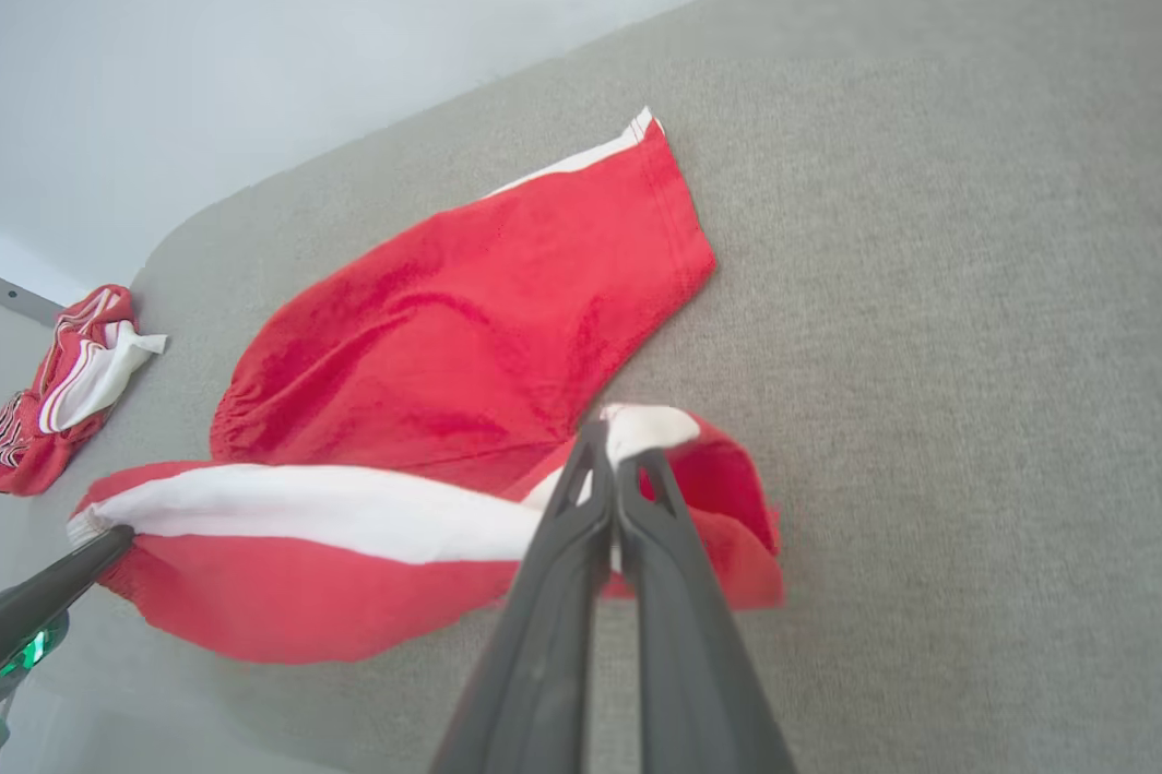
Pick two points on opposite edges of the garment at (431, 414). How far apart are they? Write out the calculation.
Physical size ≈ 31.1 cm
Opposite edges: (192, 640), (681, 178)
Apparent size = sqrt((681 - 192)^2 + (640 - 178)^2) = 673 px
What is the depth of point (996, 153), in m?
0.234
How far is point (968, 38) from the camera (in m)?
0.266
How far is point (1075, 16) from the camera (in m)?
0.250
